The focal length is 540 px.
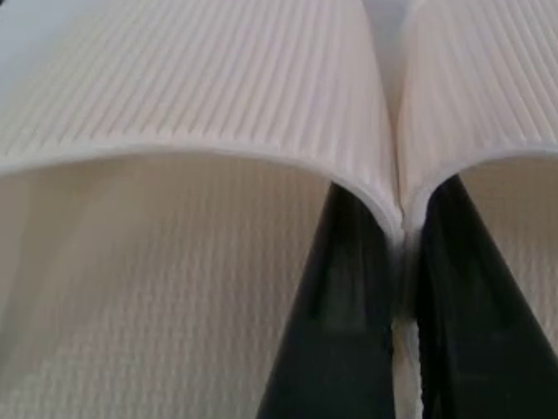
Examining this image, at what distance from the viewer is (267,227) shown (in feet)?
0.480

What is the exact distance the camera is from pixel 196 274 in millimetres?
145

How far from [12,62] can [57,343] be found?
0.163 m

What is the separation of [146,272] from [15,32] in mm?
175

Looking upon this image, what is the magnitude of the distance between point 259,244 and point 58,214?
0.052 metres

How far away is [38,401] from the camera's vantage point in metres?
0.134

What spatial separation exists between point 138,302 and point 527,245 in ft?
0.334

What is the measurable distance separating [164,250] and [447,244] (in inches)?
3.28

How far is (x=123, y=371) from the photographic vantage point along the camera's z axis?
0.443ft

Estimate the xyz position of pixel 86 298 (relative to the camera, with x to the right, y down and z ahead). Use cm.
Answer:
(-4.7, 2.2, 14.4)

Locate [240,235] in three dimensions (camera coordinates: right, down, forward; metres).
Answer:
(-0.010, 0.007, 0.147)

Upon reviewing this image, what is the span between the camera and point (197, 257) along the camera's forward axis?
0.480ft

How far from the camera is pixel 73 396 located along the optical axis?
134 mm

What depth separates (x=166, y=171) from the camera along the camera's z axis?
0.155 metres

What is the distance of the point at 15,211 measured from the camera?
0.138 m

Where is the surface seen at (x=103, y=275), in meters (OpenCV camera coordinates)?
(-0.044, 0.017, 0.147)

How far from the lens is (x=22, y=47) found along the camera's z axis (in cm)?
25.8

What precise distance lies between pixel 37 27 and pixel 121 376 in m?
0.192
